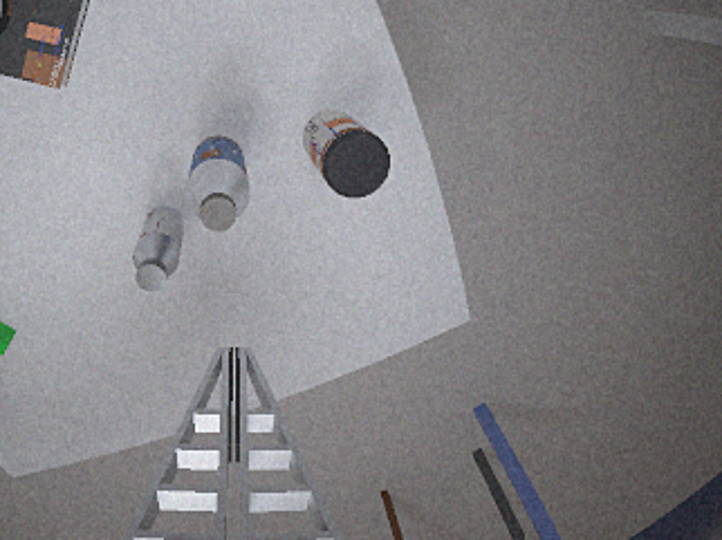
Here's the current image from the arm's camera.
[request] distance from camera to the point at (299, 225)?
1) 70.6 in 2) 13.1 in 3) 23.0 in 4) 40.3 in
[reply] 3) 23.0 in
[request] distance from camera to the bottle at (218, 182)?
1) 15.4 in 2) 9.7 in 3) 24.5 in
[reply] 1) 15.4 in
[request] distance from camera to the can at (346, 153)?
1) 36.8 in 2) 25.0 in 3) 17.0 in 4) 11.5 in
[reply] 3) 17.0 in
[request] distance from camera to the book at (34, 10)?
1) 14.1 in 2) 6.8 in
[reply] 1) 14.1 in
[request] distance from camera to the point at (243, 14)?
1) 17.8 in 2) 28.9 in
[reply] 1) 17.8 in
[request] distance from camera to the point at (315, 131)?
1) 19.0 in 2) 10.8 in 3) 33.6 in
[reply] 1) 19.0 in
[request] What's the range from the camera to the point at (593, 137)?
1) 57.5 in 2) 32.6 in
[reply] 1) 57.5 in
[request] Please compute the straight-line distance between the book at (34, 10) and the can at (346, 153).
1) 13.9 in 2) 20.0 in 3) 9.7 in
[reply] 1) 13.9 in
